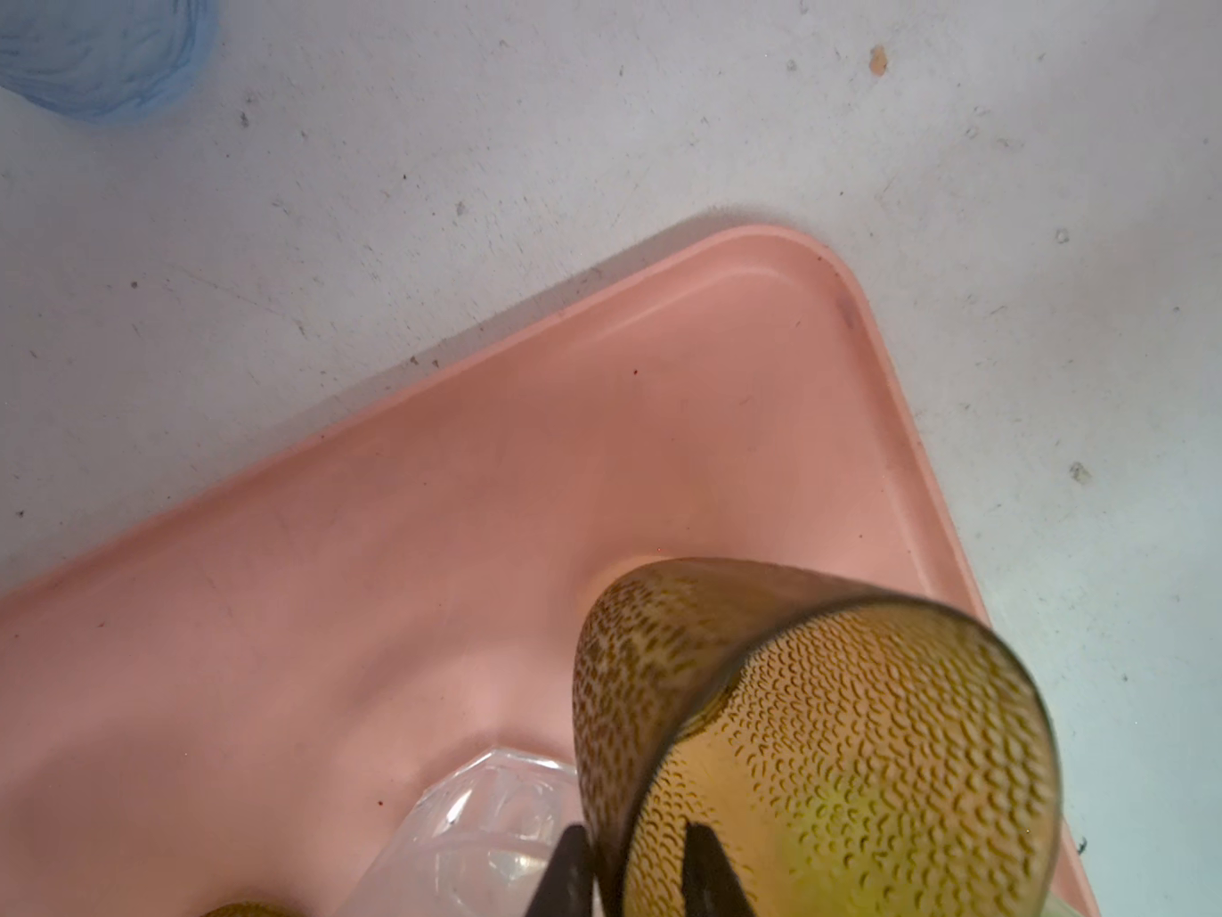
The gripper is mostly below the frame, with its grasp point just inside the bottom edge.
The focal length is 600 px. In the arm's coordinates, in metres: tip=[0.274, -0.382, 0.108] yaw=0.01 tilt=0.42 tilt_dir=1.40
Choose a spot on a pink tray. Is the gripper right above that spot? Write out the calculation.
Pink tray: at (172, 737)
Where the gripper would land: (607, 682)
Gap right in the image ≈ -0.130 m
Gap up in the image ≈ -0.013 m
Image right, in the arm's axes = (cos(yaw), sin(yaw)) = (cos(0.01), sin(0.01)) = (1.000, 0.010)
Image up, in the arm's axes = (-sin(yaw), cos(yaw)) = (-0.010, 1.000)
Move = gap right × image right + gap up × image up = -0.130 × (1.000, 0.010) + (-0.013) × (-0.010, 1.000) = (-0.130, -0.014) m
Target = tip + move = (0.274, -0.382) + (-0.130, -0.014) = (0.144, -0.396) m
Distance to move = √((-0.130)² + (-0.014)²) = 0.131 m
Lined up (within 0.02 m)? 0.131 ≥ 0.02, so no
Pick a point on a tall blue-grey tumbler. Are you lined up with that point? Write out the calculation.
Tall blue-grey tumbler: at (101, 61)
Where the gripper would land: (607, 682)
Gap right in the image ≈ -0.122 m
Gap up in the image ≈ 0.153 m
Image right, in the arm's axes = (cos(yaw), sin(yaw)) = (cos(0.01), sin(0.01)) = (1.000, 0.010)
Image up, in the arm's axes = (-sin(yaw), cos(yaw)) = (-0.010, 1.000)
Move = gap right × image right + gap up × image up = -0.122 × (1.000, 0.010) + 0.153 × (-0.010, 1.000) = (-0.124, 0.152) m
Target = tip + move = (0.274, -0.382) + (-0.124, 0.152) = (0.150, -0.230) m
Distance to move = √((-0.124)² + 0.152²) = 0.196 m
Lined up (within 0.02 m)? 0.196 ≥ 0.02, so no
